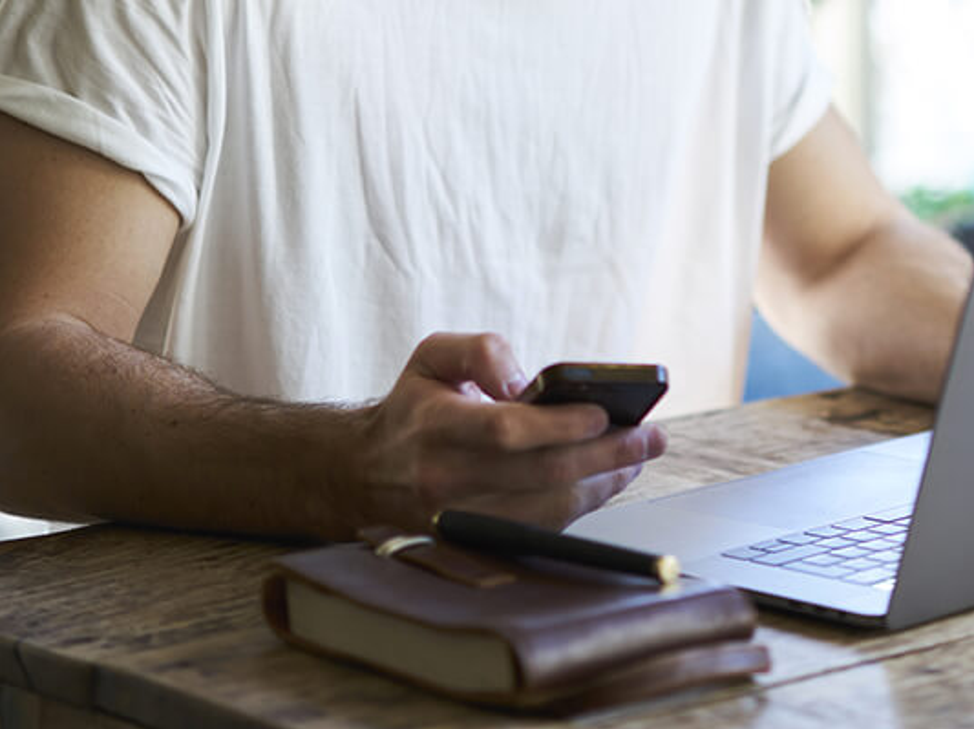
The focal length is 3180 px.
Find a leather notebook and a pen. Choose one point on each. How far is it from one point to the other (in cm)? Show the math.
Leather notebook: pixel (510, 623), depth ~ 131.7 cm
Pen: pixel (547, 545), depth ~ 139.1 cm
Difference in the image plane ~ 2.9 cm
Depth difference = 139.1 - 131.7 = 7.4 cm
Straight-line distance = sqrt(difference in the image plane**2 + depth difference**2) = sqrt(2.9**2 + 7.4**2) = 7.9 cm
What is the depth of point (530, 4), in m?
2.127
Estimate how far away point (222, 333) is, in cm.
202.9
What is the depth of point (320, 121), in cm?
202.2
